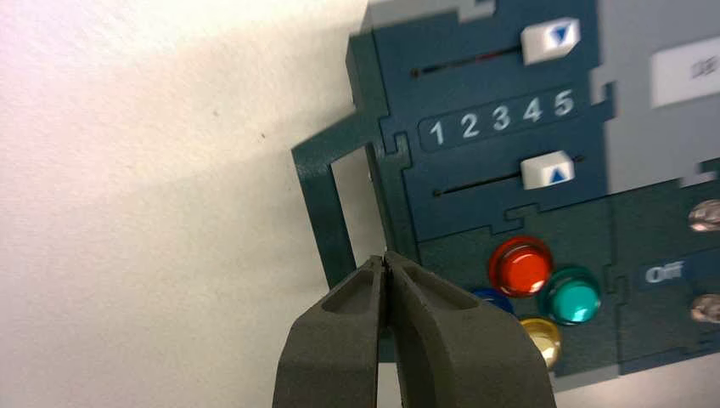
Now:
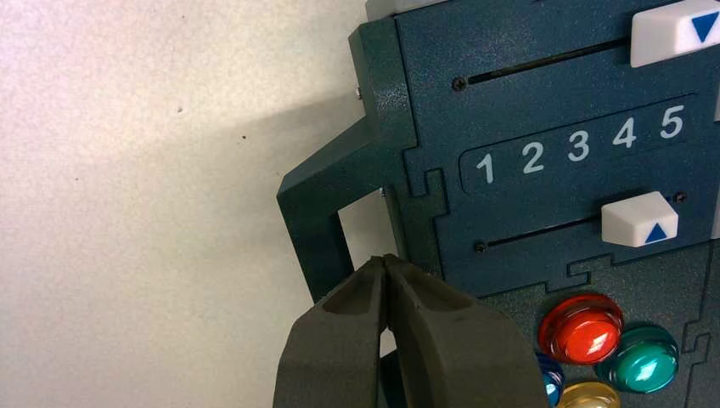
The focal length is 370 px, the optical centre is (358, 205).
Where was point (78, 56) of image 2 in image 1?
[145, 72]
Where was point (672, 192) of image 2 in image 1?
[572, 155]
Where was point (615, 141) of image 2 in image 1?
[526, 115]
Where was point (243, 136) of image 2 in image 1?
[262, 135]
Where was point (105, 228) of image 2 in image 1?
[145, 208]
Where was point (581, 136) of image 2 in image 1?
[501, 111]
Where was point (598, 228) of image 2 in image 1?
[521, 180]
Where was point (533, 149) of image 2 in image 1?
[469, 119]
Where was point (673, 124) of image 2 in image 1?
[564, 105]
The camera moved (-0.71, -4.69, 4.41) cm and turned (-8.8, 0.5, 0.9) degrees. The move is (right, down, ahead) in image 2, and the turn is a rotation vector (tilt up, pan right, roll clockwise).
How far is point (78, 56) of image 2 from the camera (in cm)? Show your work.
Match in image 1: (145, 72)
Lens distortion: small
Without the rotation = (145, 72) rotated by (8.8, -0.5, -0.9) degrees = (123, 6)
Parallax in y = 6 - 56 = -50 px
Pixels from centre = 6 - 205 = -199 px
Depth = (focal length × move down - pixels from centre × move ahead) / parallax = (370 × (-4.69) - (-199) × 4.41) / (-50) = (-1735.3 - (-877.59)) / (-50) = -857.71 / (-50) = 17.2 cm
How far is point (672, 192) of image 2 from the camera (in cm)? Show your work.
Match in image 1: (572, 155)
Lens distortion: small
Without the rotation = (572, 155) rotated by (8.8, -0.5, -0.9) degrees = (574, 92)
Parallax in y = 92 - 192 = -100 px
Pixels from centre = 92 - 205 = -113 px
Depth = (focal length × move down - pixels from centre × move ahead) / parallax = (370 × (-4.69) - (-113) × 4.41) / (-100) = (-1735.3 - (-498.33)) / (-100) = -1236.97 / (-100) = 12.4 cm
